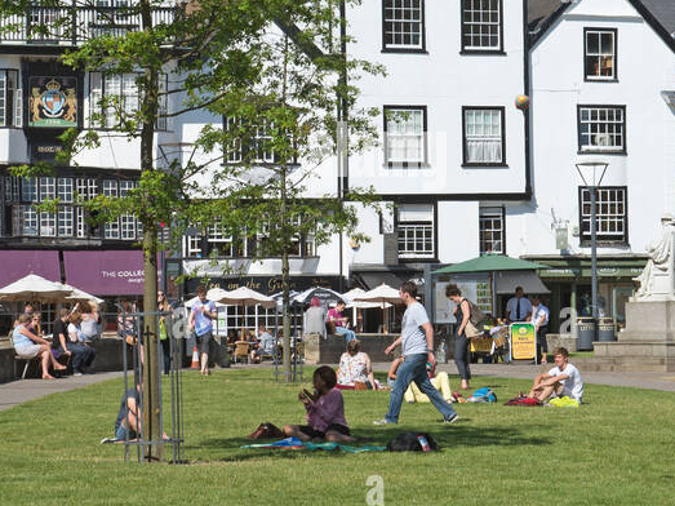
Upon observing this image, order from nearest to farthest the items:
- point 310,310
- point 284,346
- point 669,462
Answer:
1. point 669,462
2. point 284,346
3. point 310,310

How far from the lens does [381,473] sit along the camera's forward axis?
16.6 m

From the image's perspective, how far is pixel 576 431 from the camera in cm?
2122

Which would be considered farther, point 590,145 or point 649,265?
point 590,145

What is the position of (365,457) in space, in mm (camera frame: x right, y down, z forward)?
(313, 2241, 18317)

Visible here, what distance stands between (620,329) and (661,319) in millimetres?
3831

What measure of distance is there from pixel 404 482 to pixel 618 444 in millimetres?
4455

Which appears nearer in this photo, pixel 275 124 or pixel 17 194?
pixel 275 124

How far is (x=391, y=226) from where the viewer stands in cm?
5465

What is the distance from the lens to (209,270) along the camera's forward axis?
52729mm

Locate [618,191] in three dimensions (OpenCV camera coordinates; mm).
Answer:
(9494, -2068, 55977)

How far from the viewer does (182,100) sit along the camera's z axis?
5179 cm

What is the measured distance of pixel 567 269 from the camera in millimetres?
54830

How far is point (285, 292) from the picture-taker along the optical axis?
117 feet

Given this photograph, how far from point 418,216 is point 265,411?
30.8 meters

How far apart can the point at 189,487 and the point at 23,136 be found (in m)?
40.5

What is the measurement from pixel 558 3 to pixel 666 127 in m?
5.69

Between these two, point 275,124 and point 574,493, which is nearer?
point 574,493

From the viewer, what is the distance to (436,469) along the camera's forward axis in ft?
55.5

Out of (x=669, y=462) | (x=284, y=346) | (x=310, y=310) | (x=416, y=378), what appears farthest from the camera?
(x=310, y=310)

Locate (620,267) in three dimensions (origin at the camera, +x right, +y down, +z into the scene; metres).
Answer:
(9.39, 0.49, 55.16)

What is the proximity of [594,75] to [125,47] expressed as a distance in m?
41.6

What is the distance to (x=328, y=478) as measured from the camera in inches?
634
